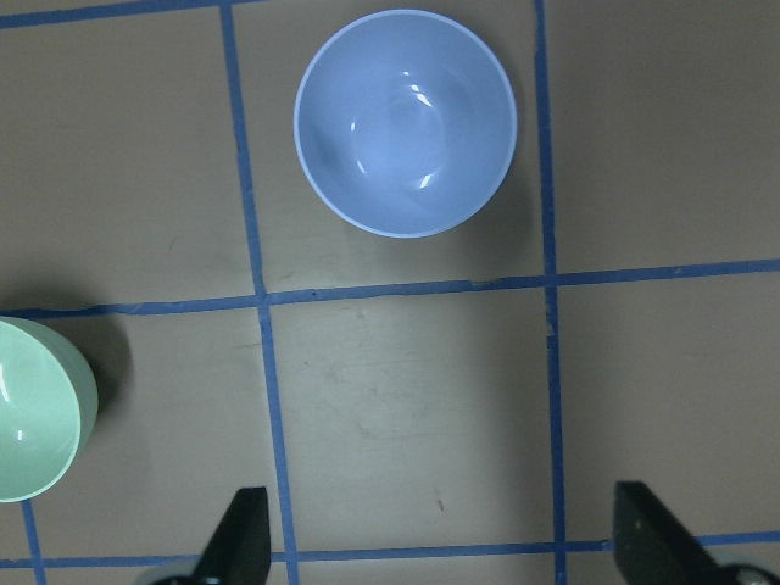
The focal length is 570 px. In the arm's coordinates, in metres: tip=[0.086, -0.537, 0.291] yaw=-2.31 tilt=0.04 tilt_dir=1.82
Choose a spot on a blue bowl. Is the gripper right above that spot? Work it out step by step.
Blue bowl: at (405, 124)
Where the gripper would land: (420, 307)
Error right in the picture ~ -0.009 m
Error up in the picture ~ 0.145 m
Picture right, in the arm's axes = (cos(yaw), sin(yaw)) = (cos(-2.31), sin(-2.31)) = (-0.674, -0.739)
Picture up, in the arm's axes = (-sin(yaw), cos(yaw)) = (0.739, -0.674)
Move = error right * picture right + error up * picture up = -0.009 * (-0.674, -0.739) + 0.145 * (0.739, -0.674) = (0.113, -0.091) m
Goal = tip + move = (0.086, -0.537) + (0.113, -0.091) = (0.199, -0.628) m
Distance to move = sqrt(0.113**2 + (-0.091)**2) = 0.145 m
Lined up (within 0.02 m)? 0.145 >= 0.02, so no
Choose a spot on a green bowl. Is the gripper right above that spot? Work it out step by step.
Green bowl: at (46, 380)
Where the gripper would land: (420, 307)
Error right in the picture ~ -0.321 m
Error up in the picture ~ -0.058 m
Picture right, in the arm's axes = (cos(yaw), sin(yaw)) = (cos(-2.31), sin(-2.31)) = (-0.674, -0.739)
Picture up, in the arm's axes = (-sin(yaw), cos(yaw)) = (0.739, -0.674)
Move = error right * picture right + error up * picture up = -0.321 * (-0.674, -0.739) + (-0.058) * (0.739, -0.674) = (0.173, 0.276) m
Goal = tip + move = (0.086, -0.537) + (0.173, 0.276) = (0.259, -0.261) m
Distance to move = sqrt(0.173**2 + 0.276**2) = 0.326 m
Lined up (within 0.02 m)? 0.326 >= 0.02, so no
